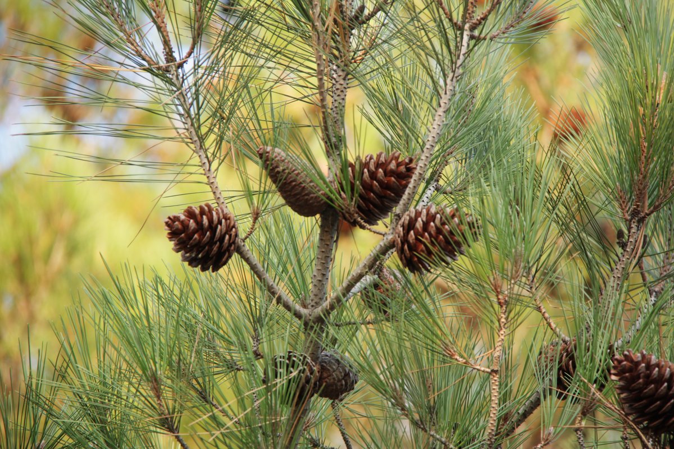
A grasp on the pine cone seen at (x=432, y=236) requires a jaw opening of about 4.9 cm.
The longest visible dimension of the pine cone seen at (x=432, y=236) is 7.0 cm.
